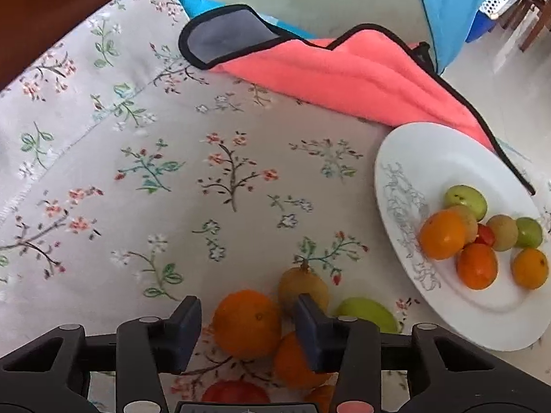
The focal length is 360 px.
In the frame, the plate located at (420,159) relative to the round orange fruit located at (247,320) is on the right.
Carrying the floral cloth located at (123,181) to the round orange fruit located at (247,320) means a horizontal move to the right in the frame.
The vertical direction in the picture that takes the floral cloth located at (123,181) to the round orange fruit located at (247,320) is down.
